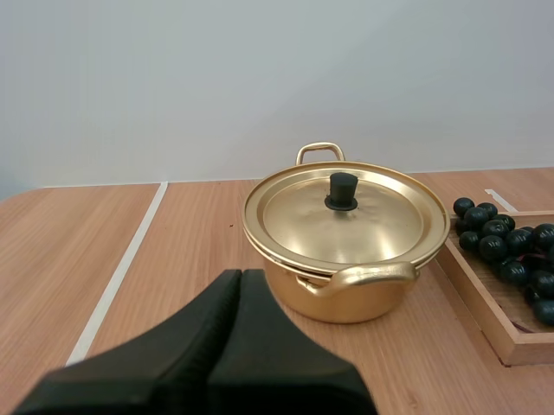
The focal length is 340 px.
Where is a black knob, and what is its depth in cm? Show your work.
Position in the image: (341, 199)
Opposite edges: (340, 210), (342, 172)
Span in the image = √((342 − 340)² + (210 − 172)²) = 38 px
True span ≈ 3.2 cm
Depth = focal length × true span / span in the image = 340 × 3.2 / 38 = 28.6 cm
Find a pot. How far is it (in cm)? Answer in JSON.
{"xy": [344, 233], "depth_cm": 25.6}
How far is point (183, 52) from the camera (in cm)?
40.1
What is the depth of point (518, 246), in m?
0.281
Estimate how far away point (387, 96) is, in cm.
44.5
